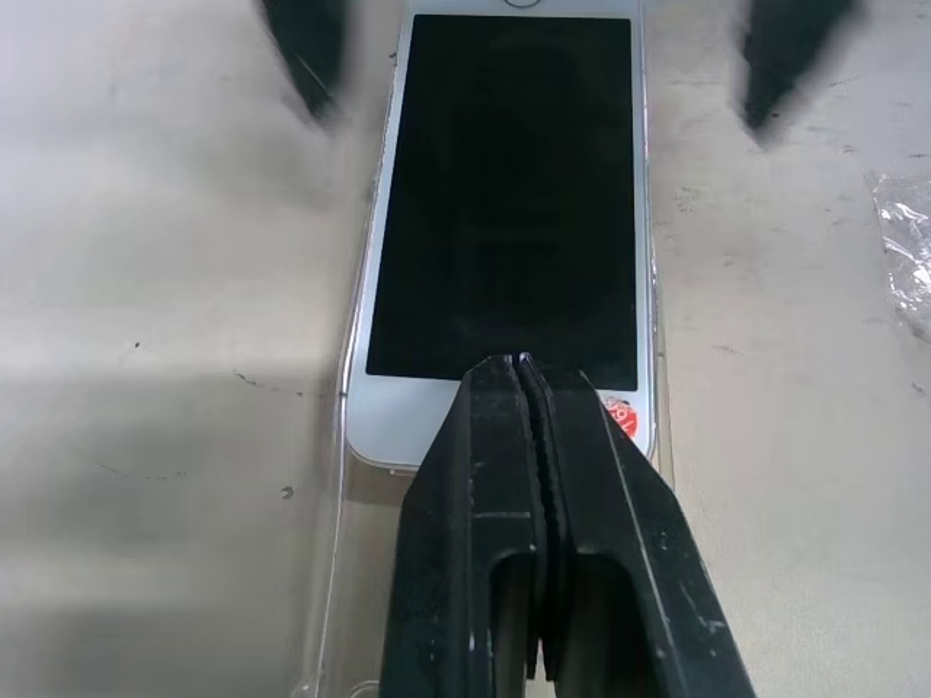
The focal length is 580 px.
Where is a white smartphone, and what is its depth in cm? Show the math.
Location: (476, 253)
Opposite edges: (368, 234), (648, 234)
Apparent size = 648 - 368 = 280 px
Physical size ~ 5.5 cm
Depth = focal length * physical size / apparent size = 580 * 5.5 / 280 = 11.4 cm
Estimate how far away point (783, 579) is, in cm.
9.3
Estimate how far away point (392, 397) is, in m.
0.102
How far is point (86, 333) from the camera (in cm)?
11.5
